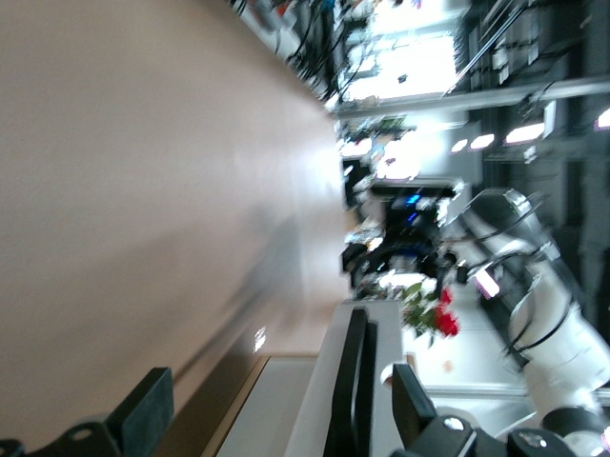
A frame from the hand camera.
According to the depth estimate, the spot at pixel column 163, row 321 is 30.2 cm from the camera.
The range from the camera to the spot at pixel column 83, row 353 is 22.3 cm.
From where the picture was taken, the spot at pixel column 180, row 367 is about 32.2 cm away.
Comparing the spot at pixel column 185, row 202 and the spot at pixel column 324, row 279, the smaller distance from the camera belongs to the spot at pixel column 185, row 202.
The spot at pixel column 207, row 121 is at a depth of 39.9 cm.
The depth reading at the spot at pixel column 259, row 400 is 41.4 cm.
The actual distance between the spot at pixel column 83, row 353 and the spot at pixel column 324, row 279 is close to 81.3 cm.
